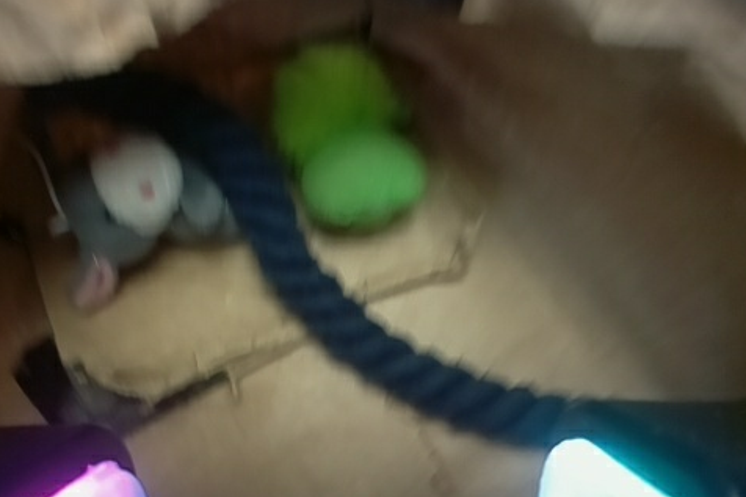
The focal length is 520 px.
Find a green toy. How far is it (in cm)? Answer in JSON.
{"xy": [337, 108], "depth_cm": 15.8}
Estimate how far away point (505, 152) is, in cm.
17.6
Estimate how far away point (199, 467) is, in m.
0.169
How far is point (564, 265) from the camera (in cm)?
17.2
